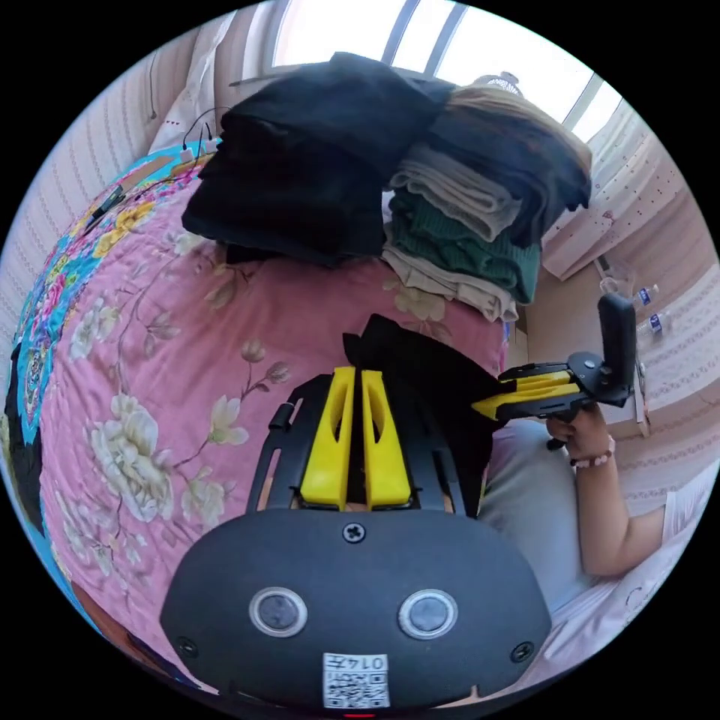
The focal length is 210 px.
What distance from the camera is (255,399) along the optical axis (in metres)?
0.232

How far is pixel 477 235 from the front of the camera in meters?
0.265

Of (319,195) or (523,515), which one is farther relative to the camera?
(523,515)

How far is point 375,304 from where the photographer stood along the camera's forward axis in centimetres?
30.9

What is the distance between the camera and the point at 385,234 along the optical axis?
0.318 meters

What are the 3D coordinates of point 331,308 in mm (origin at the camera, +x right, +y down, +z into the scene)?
(-43, -84, 291)

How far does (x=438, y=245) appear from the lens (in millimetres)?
304

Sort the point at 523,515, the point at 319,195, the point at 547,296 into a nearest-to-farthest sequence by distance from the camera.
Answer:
1. the point at 319,195
2. the point at 523,515
3. the point at 547,296

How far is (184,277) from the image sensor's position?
0.259m

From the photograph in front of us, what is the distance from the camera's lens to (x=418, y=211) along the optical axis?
28.9cm

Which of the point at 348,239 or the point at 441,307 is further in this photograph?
the point at 441,307

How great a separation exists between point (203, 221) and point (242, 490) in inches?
13.91

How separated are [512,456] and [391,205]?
1.681 feet

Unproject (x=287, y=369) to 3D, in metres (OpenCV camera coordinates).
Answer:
(-0.092, 0.002, 0.251)

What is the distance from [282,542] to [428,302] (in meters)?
0.354

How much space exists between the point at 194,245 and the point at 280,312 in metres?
0.252

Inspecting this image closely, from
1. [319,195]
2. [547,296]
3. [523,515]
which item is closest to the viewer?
[319,195]

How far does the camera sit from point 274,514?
4.8 cm

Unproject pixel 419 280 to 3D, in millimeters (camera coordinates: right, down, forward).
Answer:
(97, -147, 334)

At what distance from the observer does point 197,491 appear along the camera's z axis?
180mm

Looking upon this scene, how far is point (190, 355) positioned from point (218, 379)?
2.41 inches

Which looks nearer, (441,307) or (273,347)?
(273,347)

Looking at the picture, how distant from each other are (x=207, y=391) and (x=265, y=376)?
0.080 meters
